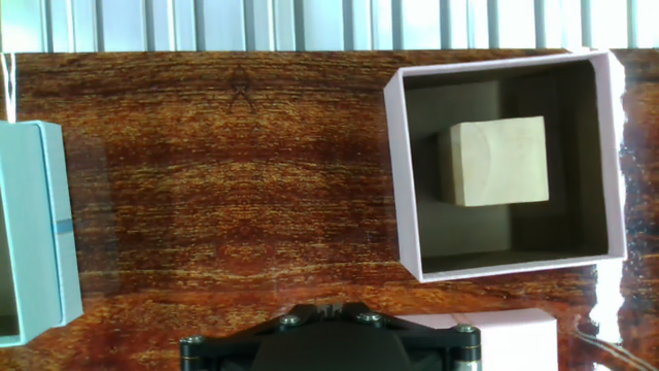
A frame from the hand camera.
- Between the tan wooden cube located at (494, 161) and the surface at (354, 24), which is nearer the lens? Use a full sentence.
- Between the surface at (354, 24) and the tan wooden cube located at (494, 161), the lens is nearest to the tan wooden cube located at (494, 161).
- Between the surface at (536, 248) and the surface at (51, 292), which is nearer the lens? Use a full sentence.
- Between the surface at (51, 292) and the surface at (536, 248), the lens is nearest to the surface at (51, 292).
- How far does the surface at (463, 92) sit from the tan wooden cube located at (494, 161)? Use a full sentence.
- Taking depth into account, the tan wooden cube located at (494, 161) and the surface at (463, 92) are 3.3 in apart.
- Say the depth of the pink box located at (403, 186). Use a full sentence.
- The pink box located at (403, 186) lies at roughly 13.5 in from the camera.
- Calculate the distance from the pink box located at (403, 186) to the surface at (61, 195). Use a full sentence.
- As the crow flies, the pink box located at (403, 186) to the surface at (61, 195) is 10.3 in.
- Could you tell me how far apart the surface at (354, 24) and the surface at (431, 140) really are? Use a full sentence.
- The real-world distance between the surface at (354, 24) and the surface at (431, 140) is approximately 4.5 in.
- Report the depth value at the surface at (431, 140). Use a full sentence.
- The camera is separated from the surface at (431, 140) by 15.2 in.
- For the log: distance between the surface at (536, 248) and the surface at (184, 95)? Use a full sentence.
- Going straight from the surface at (536, 248) to the surface at (184, 95) covers 12.5 in.
